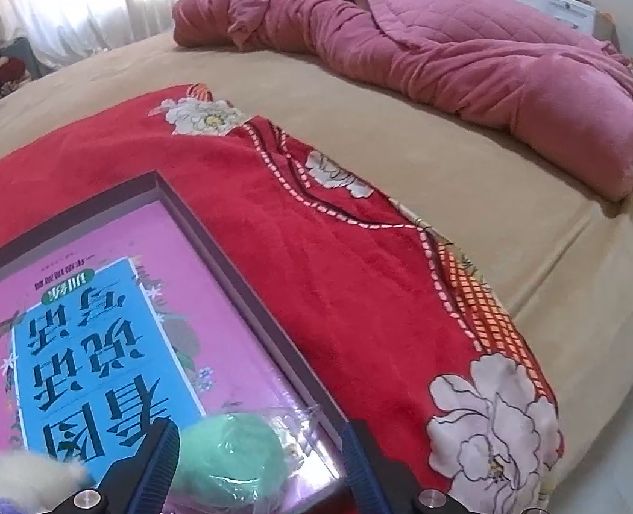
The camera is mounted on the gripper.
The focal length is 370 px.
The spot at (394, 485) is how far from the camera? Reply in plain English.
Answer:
Around 76mm.
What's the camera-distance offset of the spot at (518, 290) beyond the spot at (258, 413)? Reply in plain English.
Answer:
That's about 66mm.
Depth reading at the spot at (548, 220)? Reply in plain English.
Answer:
309mm.
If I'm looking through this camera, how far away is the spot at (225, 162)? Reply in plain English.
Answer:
The camera is 352mm from the spot at (225, 162).
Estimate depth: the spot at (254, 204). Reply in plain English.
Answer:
Somewhere near 304mm.
